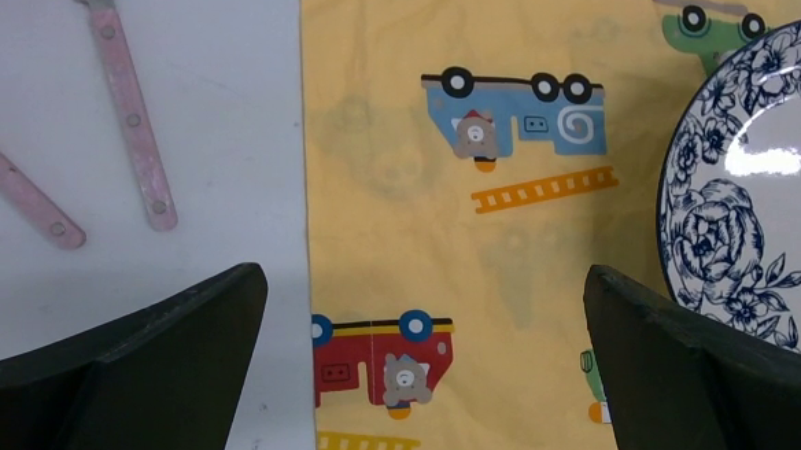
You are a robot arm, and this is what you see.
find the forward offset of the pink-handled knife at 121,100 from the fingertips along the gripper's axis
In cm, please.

13.5 centimeters

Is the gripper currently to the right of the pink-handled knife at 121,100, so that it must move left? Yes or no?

Yes

